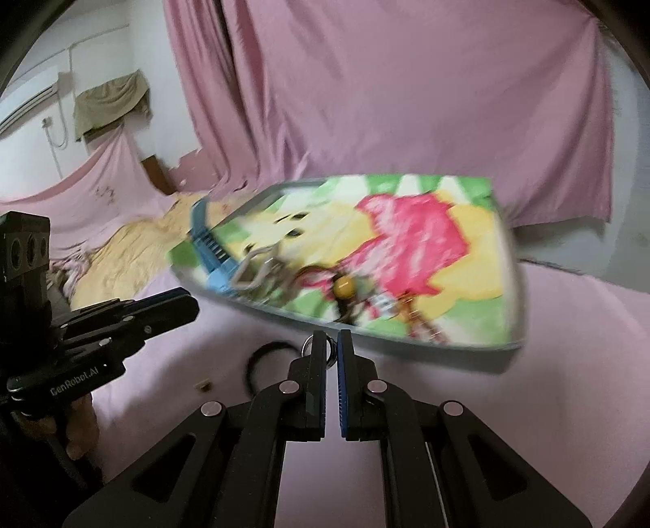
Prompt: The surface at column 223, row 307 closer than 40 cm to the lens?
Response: Yes.

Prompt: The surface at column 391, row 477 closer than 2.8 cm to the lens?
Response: No.

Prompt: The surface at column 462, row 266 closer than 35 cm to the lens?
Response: Yes.

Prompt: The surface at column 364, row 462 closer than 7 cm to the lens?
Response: No.

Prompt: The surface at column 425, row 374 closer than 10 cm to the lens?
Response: No.

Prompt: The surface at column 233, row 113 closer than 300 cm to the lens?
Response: Yes.

